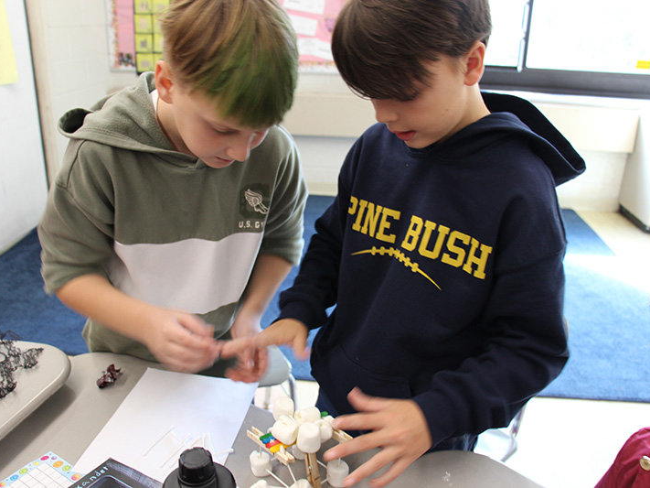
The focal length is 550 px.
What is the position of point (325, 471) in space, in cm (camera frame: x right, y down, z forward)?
(0, 30, 71)

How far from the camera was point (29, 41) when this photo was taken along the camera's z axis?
2856mm

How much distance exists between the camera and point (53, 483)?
66 centimetres

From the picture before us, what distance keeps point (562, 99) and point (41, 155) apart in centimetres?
334

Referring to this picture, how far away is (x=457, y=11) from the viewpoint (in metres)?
0.67

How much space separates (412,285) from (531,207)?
201 mm

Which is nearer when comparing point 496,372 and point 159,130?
point 496,372

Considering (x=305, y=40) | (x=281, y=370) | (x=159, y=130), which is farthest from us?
(x=305, y=40)

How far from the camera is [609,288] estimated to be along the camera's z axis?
284 cm

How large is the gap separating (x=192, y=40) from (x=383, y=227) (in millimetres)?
387

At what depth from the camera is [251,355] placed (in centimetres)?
79

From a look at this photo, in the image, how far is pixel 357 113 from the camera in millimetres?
3738

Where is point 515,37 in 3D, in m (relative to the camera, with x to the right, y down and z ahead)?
(1.34, -1.45, 3.86)

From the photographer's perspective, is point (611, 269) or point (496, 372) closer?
point (496, 372)

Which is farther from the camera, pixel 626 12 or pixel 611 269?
pixel 626 12

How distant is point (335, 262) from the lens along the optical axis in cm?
98

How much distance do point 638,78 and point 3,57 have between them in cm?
394

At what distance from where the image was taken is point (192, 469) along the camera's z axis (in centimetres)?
50

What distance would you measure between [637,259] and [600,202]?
924 millimetres

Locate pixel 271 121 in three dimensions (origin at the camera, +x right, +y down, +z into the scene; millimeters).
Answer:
(-69, -160, 711)

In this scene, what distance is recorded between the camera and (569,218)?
12.5ft

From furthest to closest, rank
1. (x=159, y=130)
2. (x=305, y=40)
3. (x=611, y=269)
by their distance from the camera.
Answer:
1. (x=305, y=40)
2. (x=611, y=269)
3. (x=159, y=130)

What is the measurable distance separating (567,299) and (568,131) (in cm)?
149
